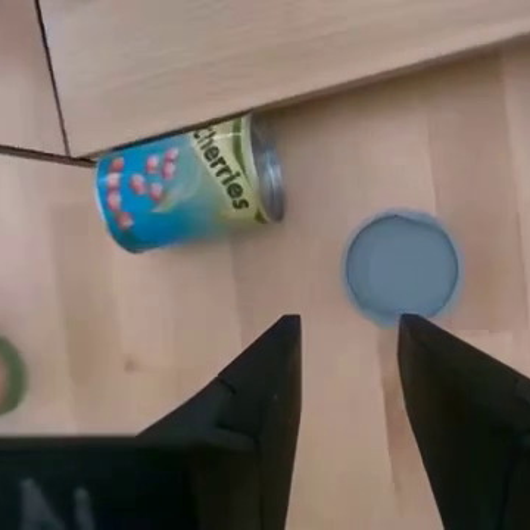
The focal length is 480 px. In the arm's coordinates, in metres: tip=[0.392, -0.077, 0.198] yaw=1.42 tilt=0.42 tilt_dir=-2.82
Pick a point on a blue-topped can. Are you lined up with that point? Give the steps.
Blue-topped can: at (401, 268)
Spot straight below the gripper: (379, 304)
Error right in the picture ≈ 0.012 m
Error up in the picture ≈ 0.019 m
Picture right, in the arm's axes = (cos(yaw), sin(yaw)) = (cos(1.42), sin(1.42)) = (0.150, 0.989)
Picture up, in the arm's axes = (-sin(yaw), cos(yaw)) = (-0.989, 0.150)
Move = error right × picture right + error up × picture up = 0.012 × (0.150, 0.989) + 0.019 × (-0.989, 0.150) = (-0.017, 0.015) m
New position = tip + move = (0.392, -0.077) + (-0.017, 0.015) = (0.375, -0.062) m
Length of the move = √((-0.017)² + 0.015²) = 0.023 m
Lined up (within 0.02 m)? 0.023 ≥ 0.02, so no
